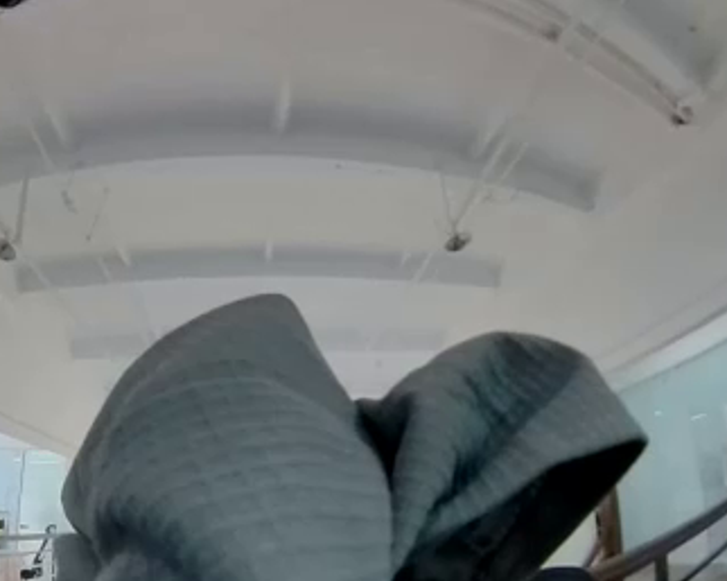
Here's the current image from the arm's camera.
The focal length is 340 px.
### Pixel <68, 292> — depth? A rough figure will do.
About 286 centimetres from the camera.

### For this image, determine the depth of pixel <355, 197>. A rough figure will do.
Somewhere near 310 centimetres.

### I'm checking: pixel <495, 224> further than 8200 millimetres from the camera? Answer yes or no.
no

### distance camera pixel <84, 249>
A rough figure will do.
Somewhere near 264 centimetres.

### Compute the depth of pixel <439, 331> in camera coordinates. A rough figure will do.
522 centimetres.

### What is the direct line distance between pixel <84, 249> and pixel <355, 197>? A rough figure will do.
I get 258 centimetres.

